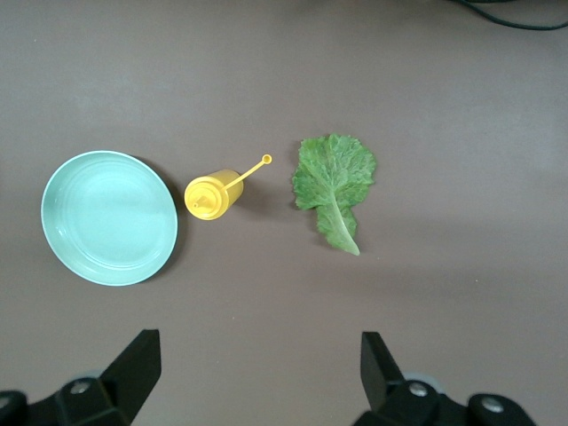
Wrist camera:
Relative to the mint-green plate at (109, 217), is steering to the left a move away from or toward it?
Answer:
toward
Suppose someone at the camera is told the green lettuce leaf is leftward of the yellow squeeze bottle at (210, 195). Were they told the truth?
Answer:
no
Suppose a bug flipped the camera feed horizontally. Would the green lettuce leaf then show up to the right or left of the yellow squeeze bottle at (210, 195)?
Answer:
left
Placing a thin print of this photo face up on a lightbox and looking down, which side would the mint-green plate at (109, 217) appear on: left or right?
Answer:
left
